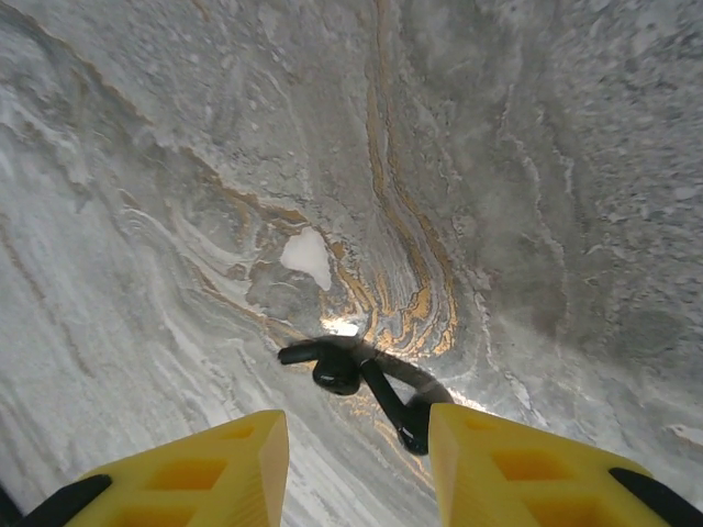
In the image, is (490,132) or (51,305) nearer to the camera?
(490,132)

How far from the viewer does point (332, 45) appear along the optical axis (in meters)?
0.126

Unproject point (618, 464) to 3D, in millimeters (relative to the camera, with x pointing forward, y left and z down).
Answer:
(63, -40, 30)

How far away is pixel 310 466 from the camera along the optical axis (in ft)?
0.534

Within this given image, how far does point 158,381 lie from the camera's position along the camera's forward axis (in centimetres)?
20.0

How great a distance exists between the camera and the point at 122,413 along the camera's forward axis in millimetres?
221

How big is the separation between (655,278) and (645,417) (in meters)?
0.035

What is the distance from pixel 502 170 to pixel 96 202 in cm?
18.0

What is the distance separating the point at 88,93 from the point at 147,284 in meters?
0.087

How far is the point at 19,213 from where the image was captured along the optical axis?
9.20 inches

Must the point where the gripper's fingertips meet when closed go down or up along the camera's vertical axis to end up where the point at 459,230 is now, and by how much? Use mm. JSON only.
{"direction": "up", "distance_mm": 45}

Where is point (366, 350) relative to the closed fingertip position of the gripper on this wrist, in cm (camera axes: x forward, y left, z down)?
(4.7, -0.3, -0.7)

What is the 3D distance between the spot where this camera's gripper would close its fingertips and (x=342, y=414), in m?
0.060

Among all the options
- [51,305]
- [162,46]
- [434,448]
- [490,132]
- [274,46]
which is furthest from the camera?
[51,305]

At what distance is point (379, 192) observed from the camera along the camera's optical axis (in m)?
0.127

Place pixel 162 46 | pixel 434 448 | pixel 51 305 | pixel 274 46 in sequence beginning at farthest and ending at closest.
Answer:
1. pixel 51 305
2. pixel 162 46
3. pixel 274 46
4. pixel 434 448

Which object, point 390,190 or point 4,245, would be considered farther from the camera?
point 4,245

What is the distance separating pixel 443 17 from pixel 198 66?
89 mm

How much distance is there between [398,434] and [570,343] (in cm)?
5.6

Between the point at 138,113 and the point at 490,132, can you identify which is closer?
the point at 490,132

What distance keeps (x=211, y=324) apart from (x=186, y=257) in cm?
2.9

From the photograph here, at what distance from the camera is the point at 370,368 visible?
0.442 ft

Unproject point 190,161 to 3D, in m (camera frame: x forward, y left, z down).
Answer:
(0.163, 0.062, -0.039)

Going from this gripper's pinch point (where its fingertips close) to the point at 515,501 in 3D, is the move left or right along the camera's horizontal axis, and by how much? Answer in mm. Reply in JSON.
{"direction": "right", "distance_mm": 20}

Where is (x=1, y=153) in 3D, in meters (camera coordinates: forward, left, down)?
(0.230, 0.190, -0.060)

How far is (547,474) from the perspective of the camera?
69mm

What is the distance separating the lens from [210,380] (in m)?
0.182
